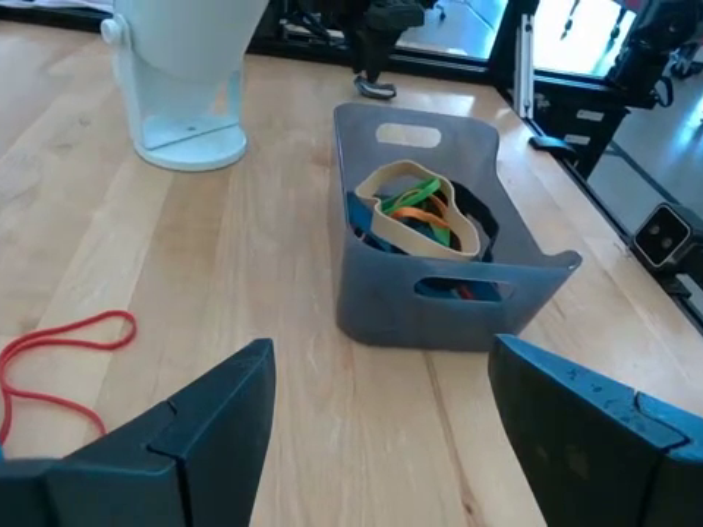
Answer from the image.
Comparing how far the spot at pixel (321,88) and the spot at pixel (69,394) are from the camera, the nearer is the spot at pixel (69,394).
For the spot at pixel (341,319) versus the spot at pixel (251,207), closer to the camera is the spot at pixel (341,319).
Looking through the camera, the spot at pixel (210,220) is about 378 mm away.
